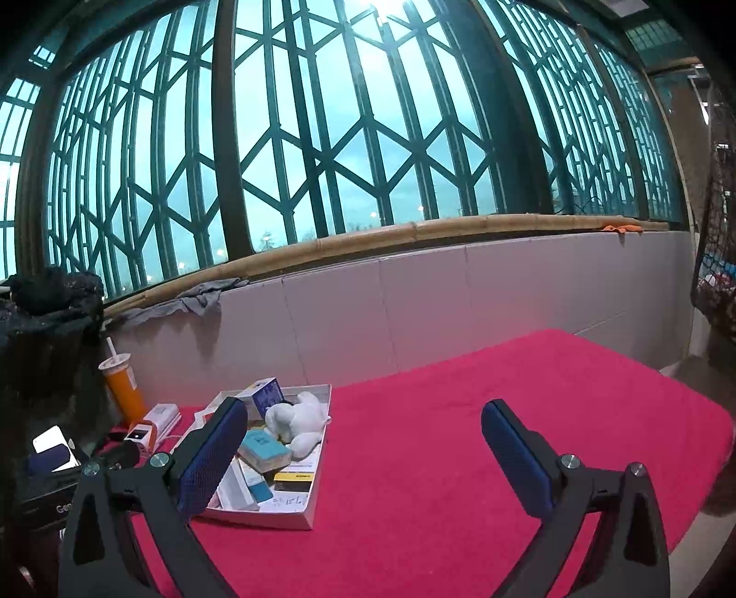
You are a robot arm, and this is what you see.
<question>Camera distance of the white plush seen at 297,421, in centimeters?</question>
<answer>38.5 cm</answer>
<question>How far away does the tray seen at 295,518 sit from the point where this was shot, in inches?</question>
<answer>9.9 in</answer>
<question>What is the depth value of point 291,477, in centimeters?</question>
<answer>32.3 cm</answer>
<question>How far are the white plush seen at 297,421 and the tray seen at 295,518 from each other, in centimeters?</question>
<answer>15.3 cm</answer>
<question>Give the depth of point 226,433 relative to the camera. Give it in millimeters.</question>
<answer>88 mm</answer>
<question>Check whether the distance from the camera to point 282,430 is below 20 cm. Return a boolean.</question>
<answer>False</answer>
